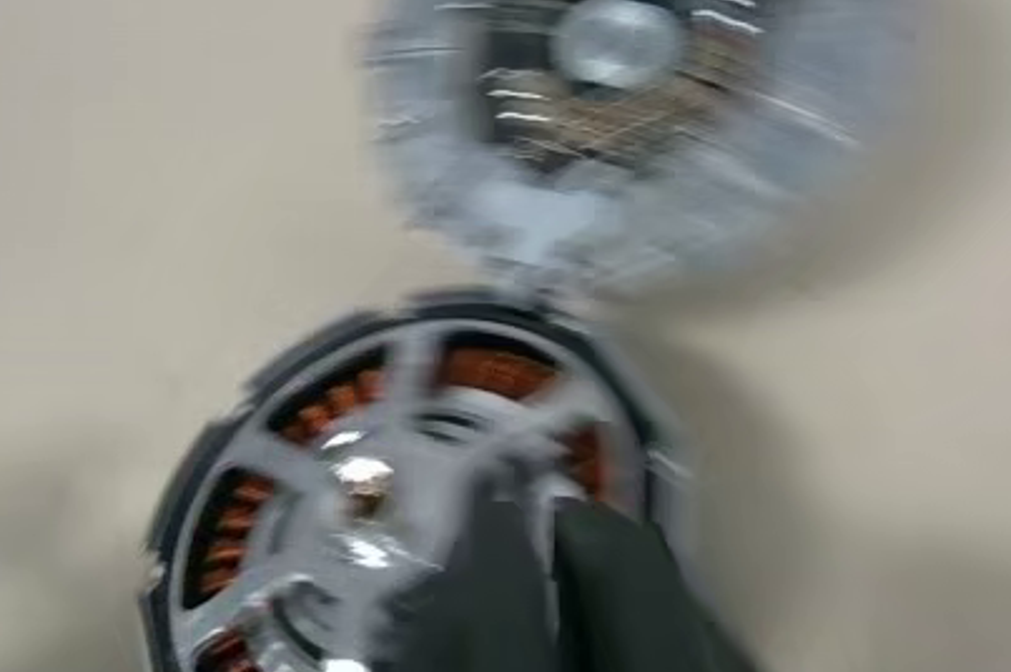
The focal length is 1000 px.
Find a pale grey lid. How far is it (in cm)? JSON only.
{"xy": [603, 231], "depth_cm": 15.7}
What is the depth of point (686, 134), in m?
0.157
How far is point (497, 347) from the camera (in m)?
0.162
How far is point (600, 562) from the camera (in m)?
0.079
